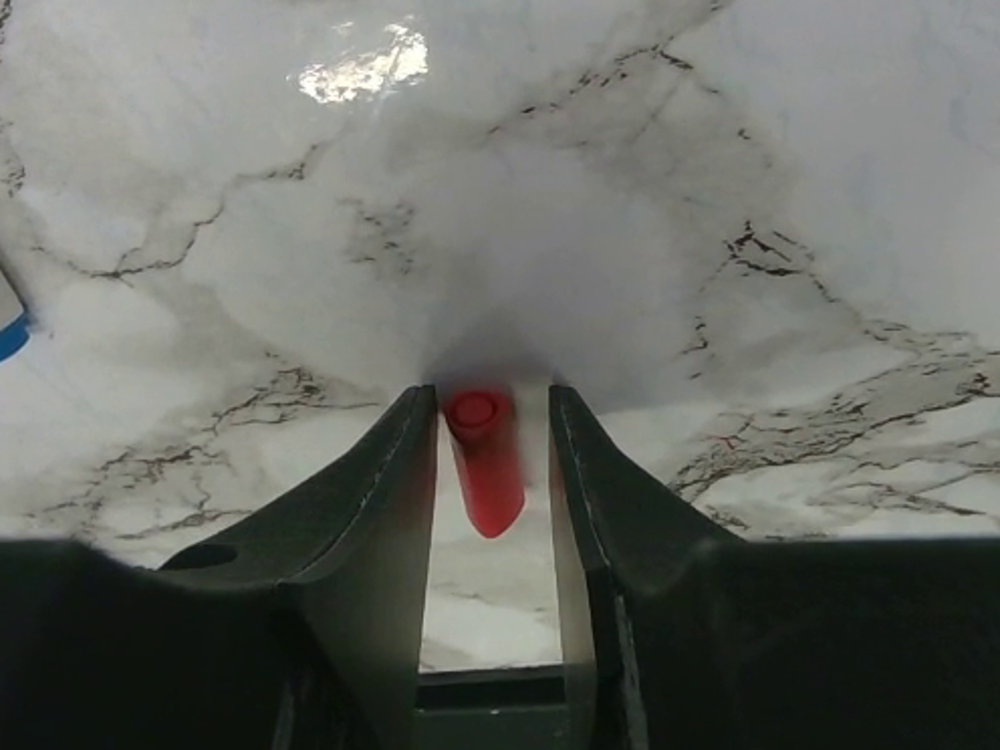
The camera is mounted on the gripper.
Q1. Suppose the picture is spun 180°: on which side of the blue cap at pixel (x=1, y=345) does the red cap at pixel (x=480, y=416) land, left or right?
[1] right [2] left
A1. [2]

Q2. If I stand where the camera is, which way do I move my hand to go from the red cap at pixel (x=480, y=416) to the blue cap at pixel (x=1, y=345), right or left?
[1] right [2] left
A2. [2]

